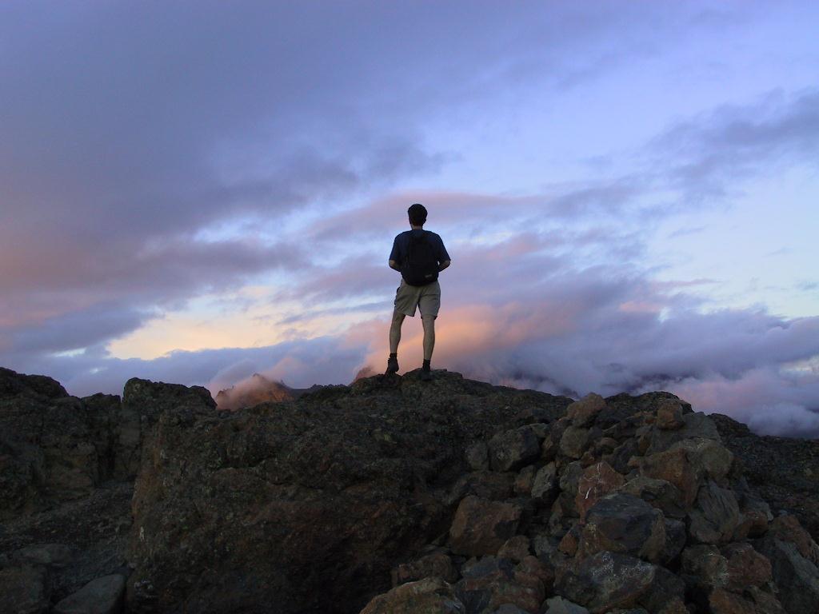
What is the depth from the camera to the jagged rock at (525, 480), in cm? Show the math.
Opposite edges: (529, 465), (520, 496)
True span across the view ≈ 39.7 cm
Span in the image = √((529 - 520)² + (496 - 465)²) = 32 px
Focal length ≈ 690 px
Distance from the camera = focal length × true span / span in the image = 690 × 39.7 / 32 = 856.0 cm
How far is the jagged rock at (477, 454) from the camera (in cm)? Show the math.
Opposite edges: (478, 441), (478, 470)
True span across the view ≈ 38.3 cm
Span in the image = 470 - 441 = 29 px
Distance from the camera = focal length × true span / span in the image = 690 × 38.3 / 29 = 911.3 cm
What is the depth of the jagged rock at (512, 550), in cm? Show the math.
Opposite edges: (497, 553), (530, 553)
True span across the view ≈ 36.2 cm
Span in the image = 530 - 497 = 33 px
Distance from the camera = focal length × true span / span in the image = 690 × 36.2 / 33 = 756.9 cm
